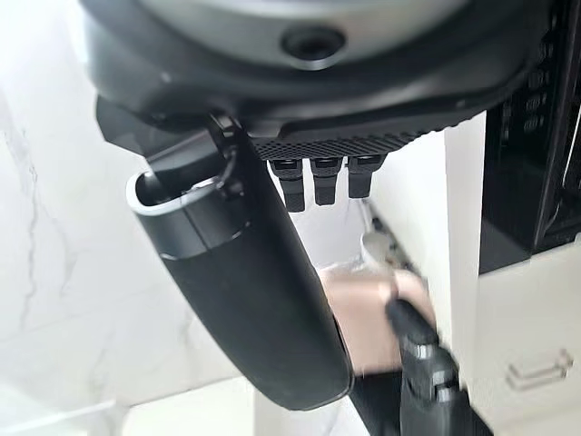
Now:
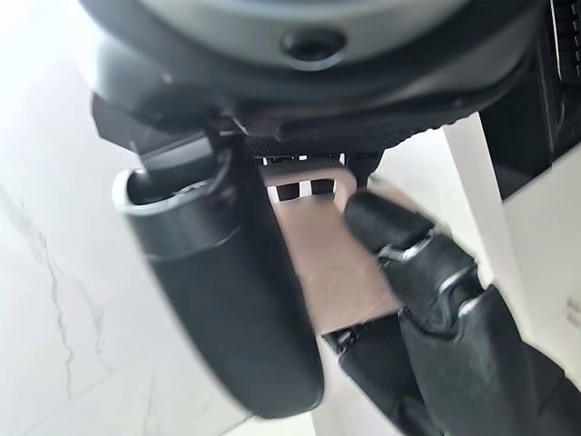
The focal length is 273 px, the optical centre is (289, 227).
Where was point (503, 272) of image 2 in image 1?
[457, 334]
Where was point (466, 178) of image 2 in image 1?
[452, 252]
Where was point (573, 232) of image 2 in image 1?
[528, 314]
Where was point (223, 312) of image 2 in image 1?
on the gripper
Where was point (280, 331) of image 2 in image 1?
on the gripper
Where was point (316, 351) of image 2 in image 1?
on the gripper
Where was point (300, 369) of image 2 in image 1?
on the gripper
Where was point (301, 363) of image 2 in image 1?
on the gripper
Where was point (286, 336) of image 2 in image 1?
on the gripper
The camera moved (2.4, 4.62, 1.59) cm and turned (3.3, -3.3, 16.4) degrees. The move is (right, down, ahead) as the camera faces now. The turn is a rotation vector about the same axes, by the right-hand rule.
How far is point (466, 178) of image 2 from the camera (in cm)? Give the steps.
In image 1: (452, 252)
Lens distortion: small
With the camera's turn undone = (452, 252) rotated by (-3.3, 3.3, -16.4) degrees = (477, 218)
Parallax in y = 218 - 178 = 40 px
Pixels from centre = 218 - 227 = -9 px
Depth = (focal length · move down - pixels from centre · move ahead) / parallax = (273 · 4.62 - (-9) · 1.59) / 40 = (1261.26 - (-14.31)) / 40 = 1275.57 / 40 = 31.9 cm
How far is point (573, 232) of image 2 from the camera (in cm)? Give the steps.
In image 1: (528, 314)
Lens distortion: small
With the camera's turn undone = (528, 314) rotated by (-3.3, 3.3, -16.4) degrees = (579, 258)
Parallax in y = 258 - 232 = 26 px
Pixels from centre = 258 - 227 = 31 px
Depth = (focal length · move down - pixels from centre · move ahead) / parallax = (273 · 4.62 - 31 · 1.59) / 26 = (1261.26 - 49.29) / 26 = 1211.97 / 26 = 46.6 cm
